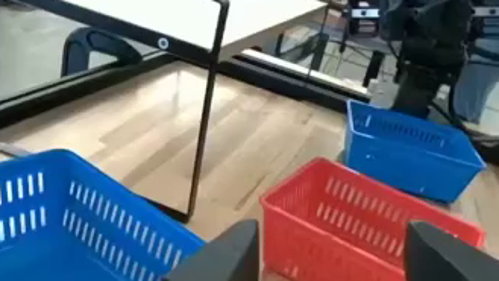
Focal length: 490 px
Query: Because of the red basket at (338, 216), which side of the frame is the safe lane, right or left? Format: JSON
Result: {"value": "left"}
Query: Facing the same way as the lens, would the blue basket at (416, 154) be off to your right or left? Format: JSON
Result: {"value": "right"}
